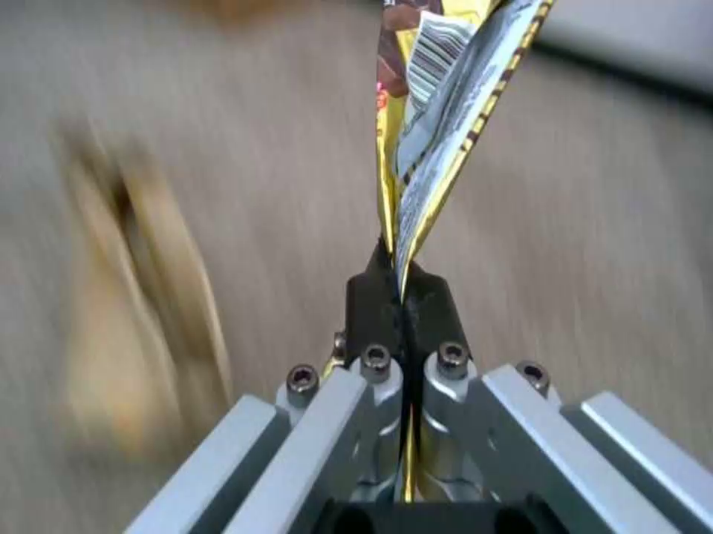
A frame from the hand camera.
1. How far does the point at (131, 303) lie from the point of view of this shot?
approximately 23.4 centimetres
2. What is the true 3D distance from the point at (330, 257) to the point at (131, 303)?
approximately 17.5 centimetres
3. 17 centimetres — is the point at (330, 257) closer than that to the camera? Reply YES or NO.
NO
